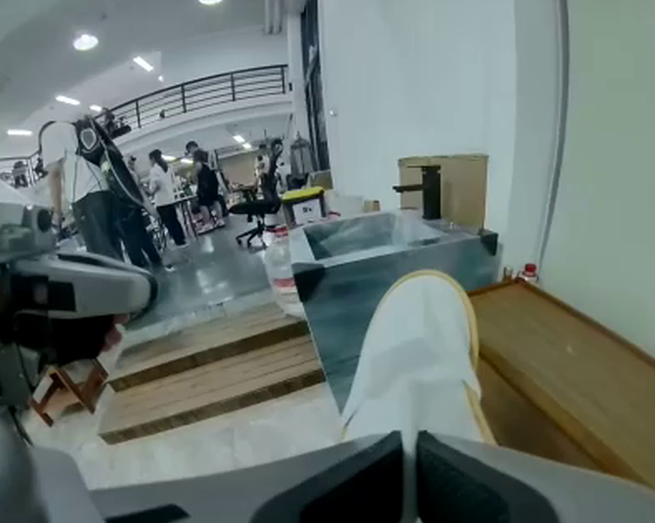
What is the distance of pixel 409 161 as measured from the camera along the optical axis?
41.35 inches

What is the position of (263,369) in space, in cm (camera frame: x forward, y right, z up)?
(131.8, -37.2, -57.0)

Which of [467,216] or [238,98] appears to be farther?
[238,98]

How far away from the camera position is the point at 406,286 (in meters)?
0.23

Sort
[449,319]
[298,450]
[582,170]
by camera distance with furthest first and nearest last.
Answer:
[298,450], [582,170], [449,319]

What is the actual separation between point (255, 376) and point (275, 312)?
0.46 metres

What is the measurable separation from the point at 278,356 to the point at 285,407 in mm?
313

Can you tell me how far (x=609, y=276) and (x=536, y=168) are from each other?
0.35m

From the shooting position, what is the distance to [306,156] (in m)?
4.85

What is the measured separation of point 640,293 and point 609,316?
0.363ft

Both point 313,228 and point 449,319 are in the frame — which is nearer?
point 449,319

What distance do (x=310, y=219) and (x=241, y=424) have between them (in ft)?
5.92

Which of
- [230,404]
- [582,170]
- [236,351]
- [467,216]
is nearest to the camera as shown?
[582,170]

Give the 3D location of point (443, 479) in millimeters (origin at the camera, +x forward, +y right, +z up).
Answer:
(60, 35, -76)

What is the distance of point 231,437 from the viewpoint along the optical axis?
1039mm

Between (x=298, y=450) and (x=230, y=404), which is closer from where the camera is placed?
(x=298, y=450)

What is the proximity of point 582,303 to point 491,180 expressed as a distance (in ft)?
1.45

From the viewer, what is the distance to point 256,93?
4.52m

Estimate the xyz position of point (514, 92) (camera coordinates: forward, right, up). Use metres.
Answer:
(0.440, 0.400, 0.434)

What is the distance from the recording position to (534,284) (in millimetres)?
520

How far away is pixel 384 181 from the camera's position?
1397mm

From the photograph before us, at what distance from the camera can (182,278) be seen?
265.7 centimetres

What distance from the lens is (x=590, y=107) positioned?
0.36m
